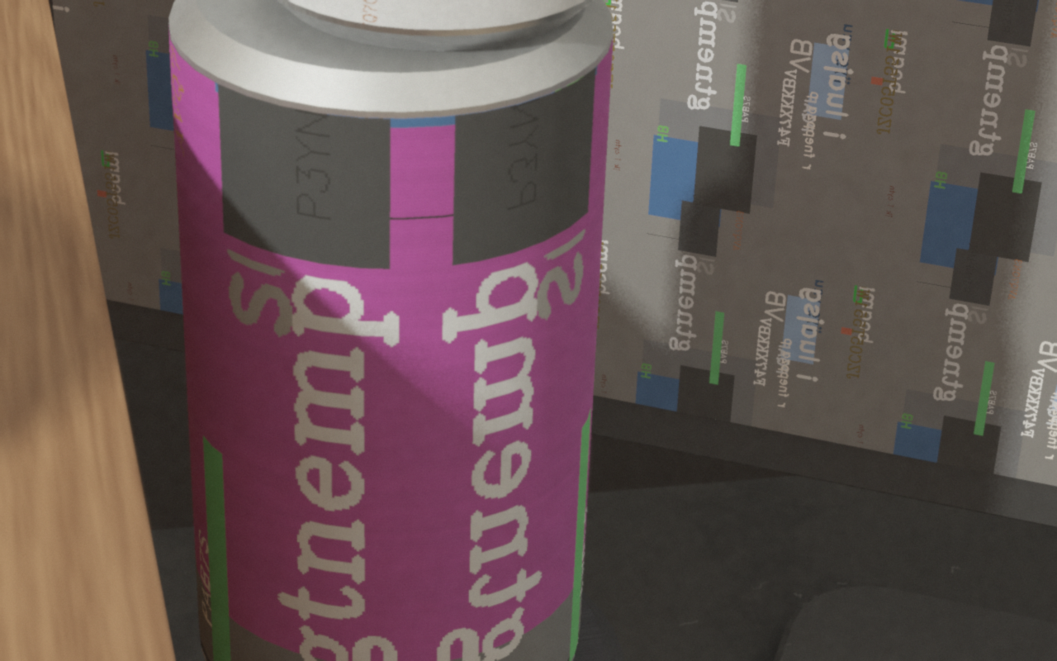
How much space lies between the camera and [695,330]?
0.520 metres

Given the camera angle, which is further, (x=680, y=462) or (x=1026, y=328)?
(x=680, y=462)

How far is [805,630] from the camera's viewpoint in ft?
2.057

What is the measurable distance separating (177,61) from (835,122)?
0.192 m

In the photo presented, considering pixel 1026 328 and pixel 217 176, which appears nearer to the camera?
pixel 217 176

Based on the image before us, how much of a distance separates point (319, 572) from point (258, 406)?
0.029 metres

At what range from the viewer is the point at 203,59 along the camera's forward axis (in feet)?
1.065

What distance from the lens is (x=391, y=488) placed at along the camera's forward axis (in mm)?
346

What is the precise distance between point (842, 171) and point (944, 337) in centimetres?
4.4

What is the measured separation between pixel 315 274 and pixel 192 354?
3.7 cm

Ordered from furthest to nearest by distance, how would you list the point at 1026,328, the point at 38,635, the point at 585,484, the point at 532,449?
the point at 1026,328 → the point at 585,484 → the point at 532,449 → the point at 38,635

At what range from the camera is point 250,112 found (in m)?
0.320

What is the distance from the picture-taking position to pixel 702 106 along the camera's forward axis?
492mm

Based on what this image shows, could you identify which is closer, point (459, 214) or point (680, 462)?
point (459, 214)

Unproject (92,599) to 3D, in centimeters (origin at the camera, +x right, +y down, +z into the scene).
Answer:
(-4.1, 2.5, 21.3)

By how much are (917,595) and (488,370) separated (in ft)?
1.085

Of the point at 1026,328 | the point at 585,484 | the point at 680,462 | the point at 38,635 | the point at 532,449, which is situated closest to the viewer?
the point at 38,635

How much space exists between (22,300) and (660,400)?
28.7 cm

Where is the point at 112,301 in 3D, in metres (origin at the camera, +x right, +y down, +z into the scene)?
(-0.103, -0.007, 0.568)

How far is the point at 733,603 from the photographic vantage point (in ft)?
2.141

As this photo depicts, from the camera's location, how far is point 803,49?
479 mm

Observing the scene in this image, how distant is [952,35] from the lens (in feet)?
1.533

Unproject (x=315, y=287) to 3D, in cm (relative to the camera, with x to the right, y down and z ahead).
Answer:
(-3.1, -0.6, 32.9)
